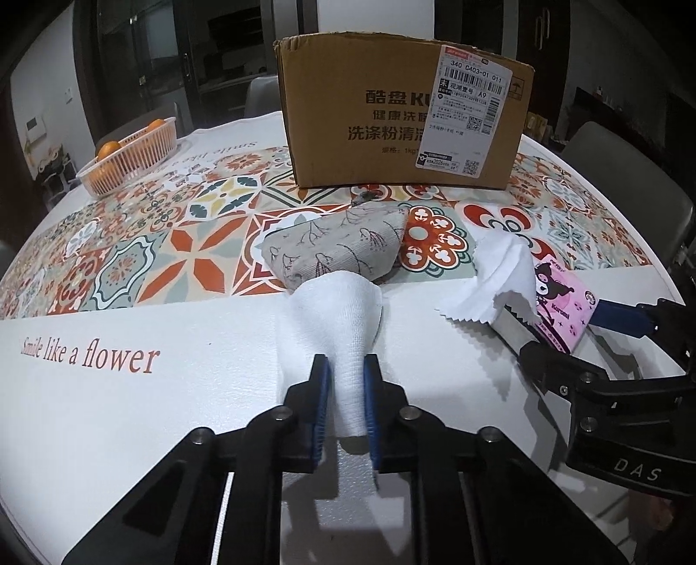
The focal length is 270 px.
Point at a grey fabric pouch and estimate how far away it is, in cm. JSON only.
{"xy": [359, 240], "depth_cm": 14.0}
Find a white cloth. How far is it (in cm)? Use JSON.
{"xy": [332, 316], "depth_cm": 12.5}
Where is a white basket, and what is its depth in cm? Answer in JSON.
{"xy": [143, 151], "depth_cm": 33.6}
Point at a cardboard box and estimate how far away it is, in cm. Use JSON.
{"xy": [356, 94], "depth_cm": 17.1}
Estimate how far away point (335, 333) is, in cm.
12.2
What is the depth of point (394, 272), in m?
0.171
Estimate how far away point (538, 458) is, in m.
0.090
